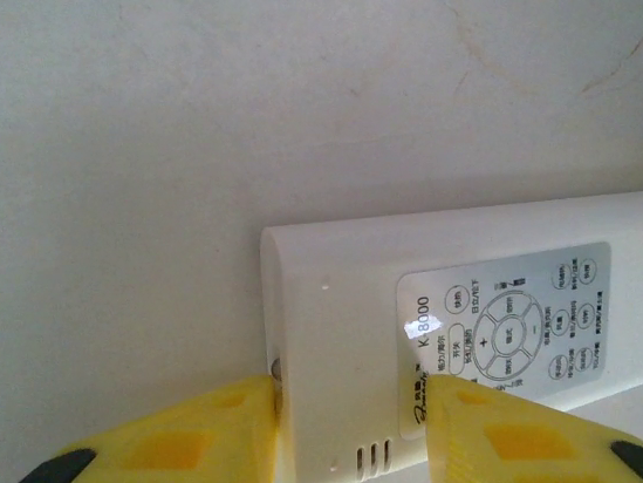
What's the camera depth reading for the spot at 405,288?
[A] 0.155 m
[B] 0.088 m
[C] 0.275 m
[D] 0.486 m
Answer:
B
What's the camera depth reading for the spot at 154,354?
[A] 0.047 m
[B] 0.174 m
[C] 0.090 m
Answer:
C
What's the camera depth reading for the spot at 274,191?
[A] 0.200 m
[B] 0.093 m
Answer:
B
What's the camera depth reading for the spot at 268,243?
[A] 0.178 m
[B] 0.088 m
Answer:
B
What's the camera depth reading for the spot at 34,109?
[A] 0.027 m
[B] 0.077 m
[C] 0.016 m
[D] 0.045 m
Answer:
B
What's the camera depth reading for the spot at 519,428?
[A] 0.122 m
[B] 0.040 m
[C] 0.070 m
Answer:
C
